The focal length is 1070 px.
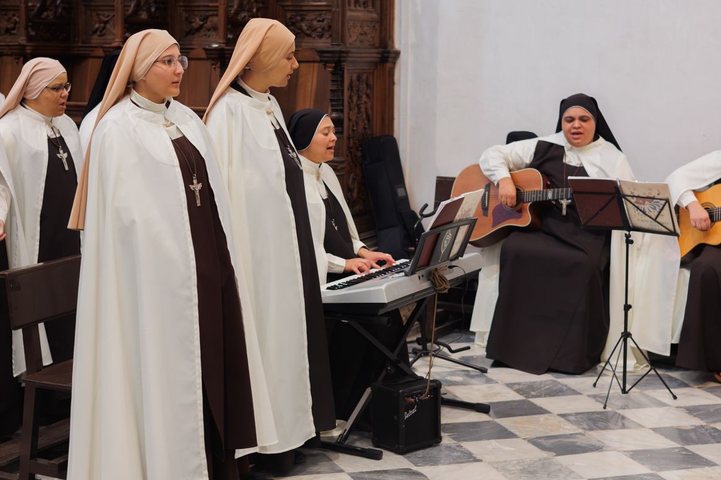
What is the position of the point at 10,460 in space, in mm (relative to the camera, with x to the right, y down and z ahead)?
(-1643, 1036, 5055)

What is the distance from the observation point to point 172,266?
4173 mm

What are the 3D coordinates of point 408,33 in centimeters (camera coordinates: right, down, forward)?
(39, -170, 872)

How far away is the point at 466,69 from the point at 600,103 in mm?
1134

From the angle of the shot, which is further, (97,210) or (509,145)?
(509,145)

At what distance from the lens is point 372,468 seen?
5.26 metres

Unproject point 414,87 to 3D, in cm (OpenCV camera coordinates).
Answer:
(45, -127, 880)

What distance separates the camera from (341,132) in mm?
8054

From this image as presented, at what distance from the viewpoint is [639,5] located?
786 cm

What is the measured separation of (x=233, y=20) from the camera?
798cm

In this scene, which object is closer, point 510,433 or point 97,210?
point 97,210

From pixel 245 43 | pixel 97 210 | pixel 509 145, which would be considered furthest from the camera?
pixel 509 145

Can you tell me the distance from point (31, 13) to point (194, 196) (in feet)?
16.4

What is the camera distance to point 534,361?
7041 mm

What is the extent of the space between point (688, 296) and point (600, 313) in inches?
22.8

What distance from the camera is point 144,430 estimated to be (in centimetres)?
419

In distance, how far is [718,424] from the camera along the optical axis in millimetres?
5966

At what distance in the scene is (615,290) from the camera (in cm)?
717

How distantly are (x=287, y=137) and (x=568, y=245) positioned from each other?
2.77 metres

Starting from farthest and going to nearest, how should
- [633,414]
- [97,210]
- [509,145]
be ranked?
[509,145] → [633,414] → [97,210]

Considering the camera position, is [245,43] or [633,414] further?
[633,414]

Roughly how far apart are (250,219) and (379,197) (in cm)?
361

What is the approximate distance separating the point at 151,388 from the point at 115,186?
0.79 meters
